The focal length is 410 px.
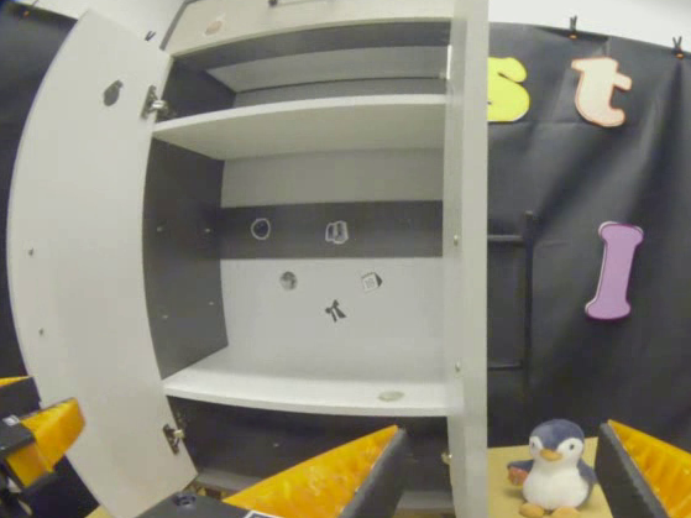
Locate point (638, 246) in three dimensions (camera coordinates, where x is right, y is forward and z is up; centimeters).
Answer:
(76.6, 84.2, 4.7)

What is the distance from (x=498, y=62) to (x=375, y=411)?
1052 millimetres

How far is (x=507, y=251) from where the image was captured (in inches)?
36.91

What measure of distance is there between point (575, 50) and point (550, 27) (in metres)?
0.12

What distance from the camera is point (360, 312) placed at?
0.77 metres

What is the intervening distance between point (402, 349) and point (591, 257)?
1.903ft

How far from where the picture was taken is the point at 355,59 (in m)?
0.67

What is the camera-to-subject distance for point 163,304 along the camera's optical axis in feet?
2.04

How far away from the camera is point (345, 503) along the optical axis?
95 mm

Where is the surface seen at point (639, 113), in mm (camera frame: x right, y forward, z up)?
(806, 847, 517)

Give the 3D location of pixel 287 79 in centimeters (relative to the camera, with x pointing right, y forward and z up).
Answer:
(-15.5, 75.4, 41.6)

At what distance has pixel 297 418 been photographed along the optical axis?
31.78 inches

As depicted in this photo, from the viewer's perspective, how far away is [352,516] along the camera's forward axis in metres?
0.09

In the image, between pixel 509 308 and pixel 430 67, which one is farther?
pixel 509 308

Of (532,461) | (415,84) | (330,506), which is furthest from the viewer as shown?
(415,84)

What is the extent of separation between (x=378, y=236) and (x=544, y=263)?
1.563 feet

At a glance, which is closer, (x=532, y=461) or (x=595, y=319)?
(x=532, y=461)

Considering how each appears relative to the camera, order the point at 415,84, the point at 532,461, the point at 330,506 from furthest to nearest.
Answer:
the point at 415,84 > the point at 532,461 > the point at 330,506

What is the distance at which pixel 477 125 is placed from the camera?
222mm

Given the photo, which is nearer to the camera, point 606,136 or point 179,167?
point 179,167

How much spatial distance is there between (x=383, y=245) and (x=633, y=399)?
2.795ft

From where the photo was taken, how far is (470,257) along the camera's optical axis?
226mm

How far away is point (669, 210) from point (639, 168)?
0.530 feet
